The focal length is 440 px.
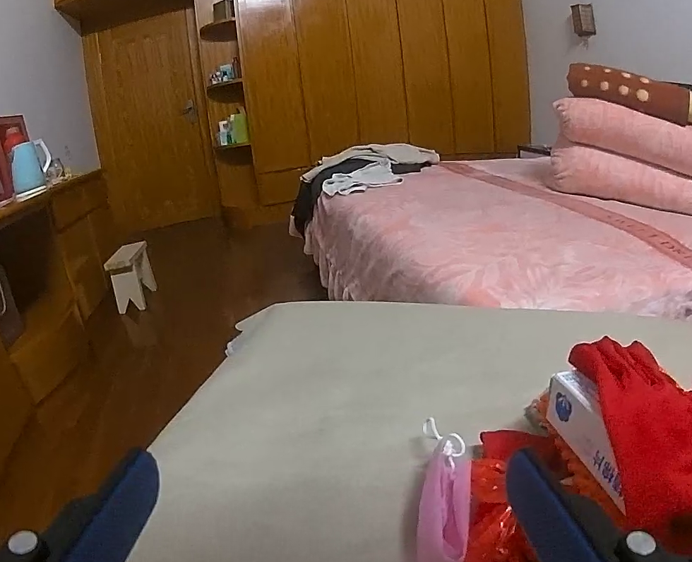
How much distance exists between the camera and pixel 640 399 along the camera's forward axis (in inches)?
6.77

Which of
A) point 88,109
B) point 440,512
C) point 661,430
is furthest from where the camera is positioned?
point 88,109

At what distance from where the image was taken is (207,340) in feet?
5.29

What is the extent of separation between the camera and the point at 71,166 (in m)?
2.66

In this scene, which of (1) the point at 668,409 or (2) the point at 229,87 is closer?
(1) the point at 668,409

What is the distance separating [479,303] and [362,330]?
0.819 feet

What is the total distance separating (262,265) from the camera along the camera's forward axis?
7.806 feet

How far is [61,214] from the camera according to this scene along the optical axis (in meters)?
1.52

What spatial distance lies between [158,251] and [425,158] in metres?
1.96

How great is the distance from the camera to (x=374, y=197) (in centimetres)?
137.1

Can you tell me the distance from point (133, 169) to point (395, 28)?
239.7 cm

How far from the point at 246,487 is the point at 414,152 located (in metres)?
1.93

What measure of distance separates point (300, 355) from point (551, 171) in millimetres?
1366

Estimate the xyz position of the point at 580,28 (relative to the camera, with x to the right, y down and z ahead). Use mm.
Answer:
(1666, -1876, 2405)

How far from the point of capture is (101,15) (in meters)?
2.75

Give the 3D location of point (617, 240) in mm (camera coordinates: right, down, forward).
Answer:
(645, -116, 890)

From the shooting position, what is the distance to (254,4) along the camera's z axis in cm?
261.2

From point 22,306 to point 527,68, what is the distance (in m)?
3.91

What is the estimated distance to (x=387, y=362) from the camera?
422 mm

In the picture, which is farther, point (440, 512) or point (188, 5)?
point (188, 5)

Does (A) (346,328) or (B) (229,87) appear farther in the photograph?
(B) (229,87)

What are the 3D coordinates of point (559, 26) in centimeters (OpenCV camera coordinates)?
(166.7, -206.5, 269.6)

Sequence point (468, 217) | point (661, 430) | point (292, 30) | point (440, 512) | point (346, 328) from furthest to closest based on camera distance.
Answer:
point (292, 30), point (468, 217), point (346, 328), point (440, 512), point (661, 430)
